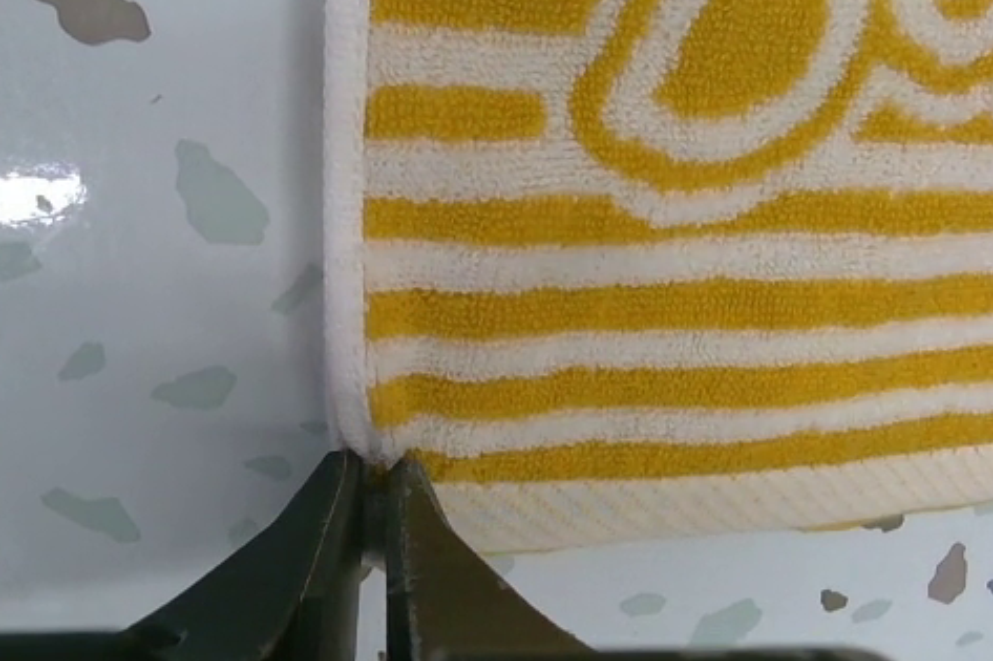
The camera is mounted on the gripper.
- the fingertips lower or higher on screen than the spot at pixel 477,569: Higher.
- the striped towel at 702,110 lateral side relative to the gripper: Right.
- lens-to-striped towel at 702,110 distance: 0.138 metres.
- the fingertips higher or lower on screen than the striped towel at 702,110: Lower.
